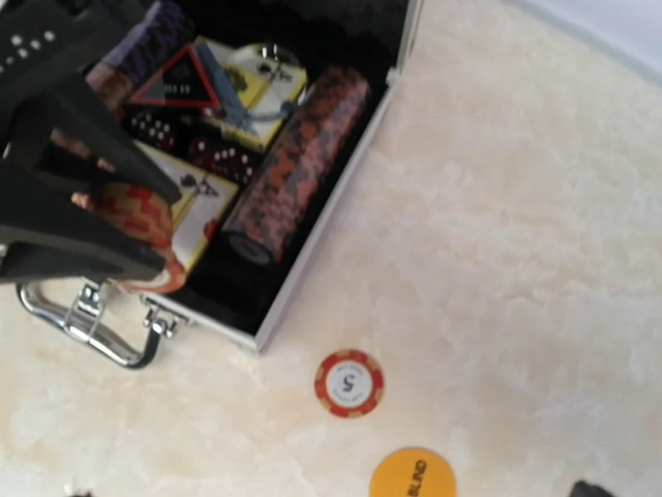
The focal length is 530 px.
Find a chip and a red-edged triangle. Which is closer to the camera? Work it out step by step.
Chip: pixel (350, 377), depth ≈ 30.1 cm
Red-edged triangle: pixel (180, 85), depth ≈ 33.2 cm
Comparison: 30.1 < 33.2
Closer: chip
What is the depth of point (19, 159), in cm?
20.1
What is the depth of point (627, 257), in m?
0.35
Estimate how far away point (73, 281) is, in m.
0.31
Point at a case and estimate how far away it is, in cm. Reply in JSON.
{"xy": [233, 297], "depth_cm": 29.0}
